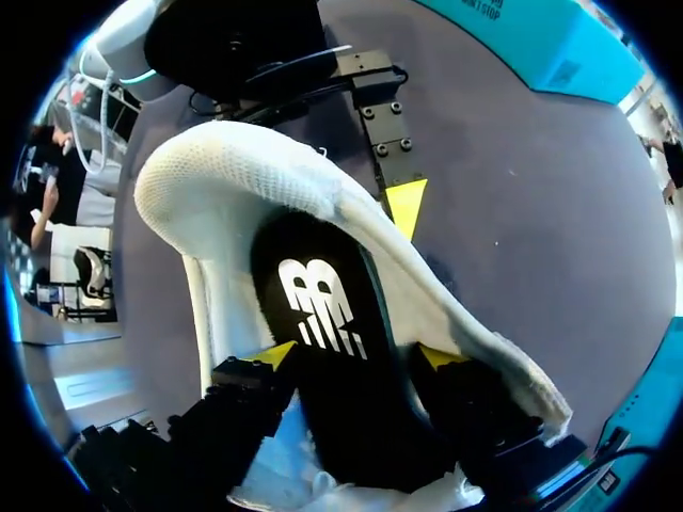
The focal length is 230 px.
The real-world distance between the surface at (470, 330) and the surface at (544, 228) is approximately 0.120 m.
The real-world distance between the surface at (362, 146) and the surface at (355, 211) is approximately 0.105 m.
The real-world distance between the surface at (499, 159) and the surface at (400, 204) is approximately 0.106 m.
Measured from the camera, the surface at (499, 159) is 0.131 m away.
Along the camera's viewing axis, the surface at (470, 330) is 0.073 m out.
